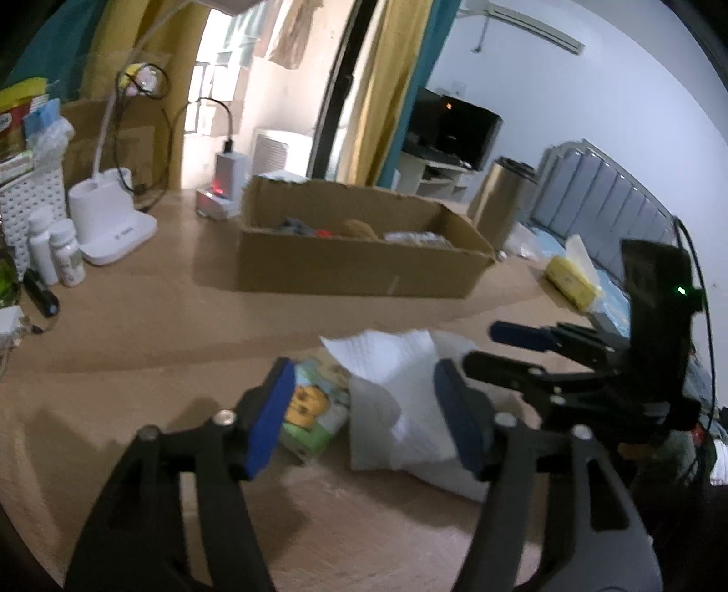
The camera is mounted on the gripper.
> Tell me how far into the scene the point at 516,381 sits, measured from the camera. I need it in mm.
about 137 mm
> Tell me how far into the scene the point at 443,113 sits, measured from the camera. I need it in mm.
about 1581 mm
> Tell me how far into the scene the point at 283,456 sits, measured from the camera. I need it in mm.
about 140 mm
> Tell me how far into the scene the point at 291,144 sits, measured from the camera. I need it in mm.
about 2049 mm
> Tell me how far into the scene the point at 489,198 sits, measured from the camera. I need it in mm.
about 414 mm
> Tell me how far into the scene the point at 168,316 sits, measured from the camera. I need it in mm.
about 189 mm
